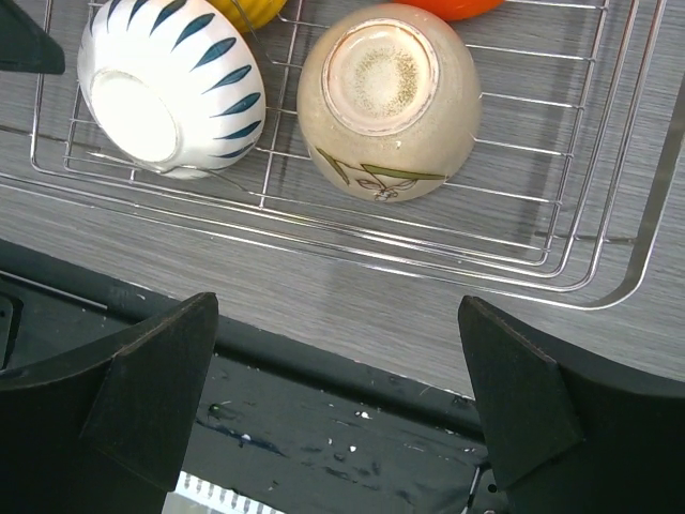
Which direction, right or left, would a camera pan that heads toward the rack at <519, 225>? right
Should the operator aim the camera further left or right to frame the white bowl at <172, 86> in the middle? left
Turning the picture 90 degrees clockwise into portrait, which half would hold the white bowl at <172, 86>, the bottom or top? top
